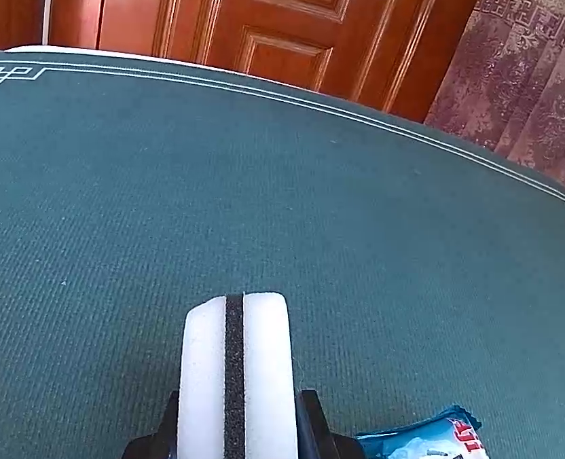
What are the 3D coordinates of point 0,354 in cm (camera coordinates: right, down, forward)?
(-10.0, 4.1, 11.9)

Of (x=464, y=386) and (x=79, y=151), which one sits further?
(x=79, y=151)

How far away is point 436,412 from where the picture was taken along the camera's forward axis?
0.516ft

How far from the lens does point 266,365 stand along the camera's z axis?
0.098 metres

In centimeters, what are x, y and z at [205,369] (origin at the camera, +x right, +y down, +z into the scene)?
(-1.9, 3.4, 9.8)

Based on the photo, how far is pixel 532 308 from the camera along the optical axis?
235 mm

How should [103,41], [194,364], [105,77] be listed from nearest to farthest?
1. [194,364]
2. [105,77]
3. [103,41]

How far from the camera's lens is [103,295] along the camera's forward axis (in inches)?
6.02

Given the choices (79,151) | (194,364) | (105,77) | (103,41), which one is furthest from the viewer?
(103,41)

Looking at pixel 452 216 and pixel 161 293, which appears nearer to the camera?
pixel 161 293

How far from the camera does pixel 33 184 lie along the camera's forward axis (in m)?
0.187

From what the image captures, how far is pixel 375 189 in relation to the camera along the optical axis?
272 mm

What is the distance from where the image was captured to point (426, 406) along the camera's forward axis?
0.519ft

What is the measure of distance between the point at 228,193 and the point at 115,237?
6.8 centimetres

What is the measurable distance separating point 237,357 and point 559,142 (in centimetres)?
56.3

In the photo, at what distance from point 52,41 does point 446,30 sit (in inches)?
33.04

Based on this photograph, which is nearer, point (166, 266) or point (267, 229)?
point (166, 266)

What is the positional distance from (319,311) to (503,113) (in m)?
0.536

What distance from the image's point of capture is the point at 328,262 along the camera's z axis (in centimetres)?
20.5

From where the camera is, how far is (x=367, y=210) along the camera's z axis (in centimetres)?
24.9

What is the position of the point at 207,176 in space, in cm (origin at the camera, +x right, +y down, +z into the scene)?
(-4.1, -3.0, 22.9)

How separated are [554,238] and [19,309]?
400 millimetres

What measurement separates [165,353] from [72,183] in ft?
0.358
